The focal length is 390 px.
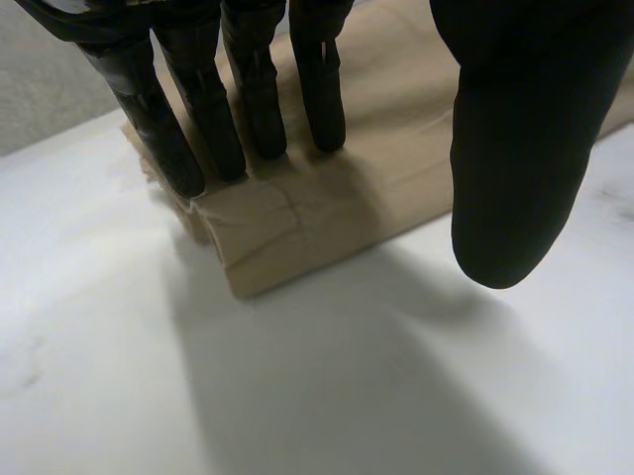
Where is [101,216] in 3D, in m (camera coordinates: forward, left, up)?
(0.272, 0.152, 0.017)

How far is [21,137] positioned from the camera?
1.970ft

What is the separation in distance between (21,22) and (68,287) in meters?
0.54

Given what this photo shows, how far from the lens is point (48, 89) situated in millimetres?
589

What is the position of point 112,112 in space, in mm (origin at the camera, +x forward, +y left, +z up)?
(627, 334, 209)

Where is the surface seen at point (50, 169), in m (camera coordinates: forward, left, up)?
(0.426, 0.296, 0.079)

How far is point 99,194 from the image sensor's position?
0.31m

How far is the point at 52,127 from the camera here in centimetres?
61.2

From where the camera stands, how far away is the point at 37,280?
229 millimetres

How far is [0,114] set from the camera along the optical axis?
578 millimetres

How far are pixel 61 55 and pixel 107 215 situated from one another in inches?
18.44

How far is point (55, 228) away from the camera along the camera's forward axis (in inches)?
11.01

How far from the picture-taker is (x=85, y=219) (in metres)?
0.28

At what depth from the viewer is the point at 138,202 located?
0.898 ft
